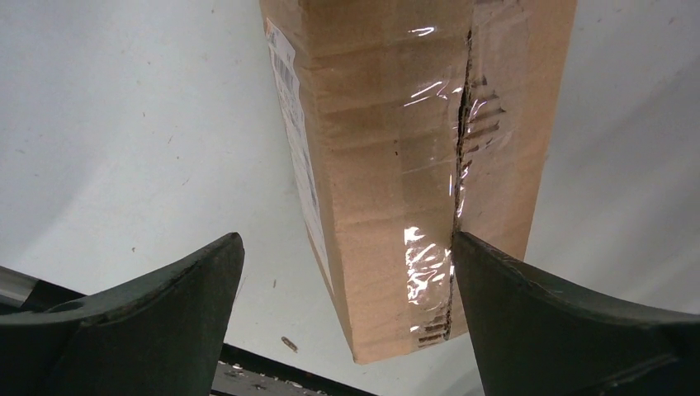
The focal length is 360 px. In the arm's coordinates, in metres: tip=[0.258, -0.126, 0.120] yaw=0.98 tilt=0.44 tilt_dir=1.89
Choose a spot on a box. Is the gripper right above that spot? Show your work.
Box: at (416, 80)
Where the gripper would land: (346, 240)
Offset right in the image ≈ 0.023 m
Offset up in the image ≈ 0.066 m
Image right, in the arm's axes = (cos(yaw), sin(yaw)) = (cos(0.98), sin(0.98)) = (0.557, 0.830)
Image up, in the arm's axes = (-sin(yaw), cos(yaw)) = (-0.830, 0.557)
Move = offset right × image right + offset up × image up = 0.023 × (0.557, 0.830) + 0.066 × (-0.830, 0.557) = (-0.042, 0.056) m
Goal = tip + move = (0.258, -0.126) + (-0.042, 0.056) = (0.216, -0.070) m
Length of the move = √((-0.042)² + 0.056²) = 0.070 m
Lined up (within 0.02 m)? 0.070 ≥ 0.02, so no
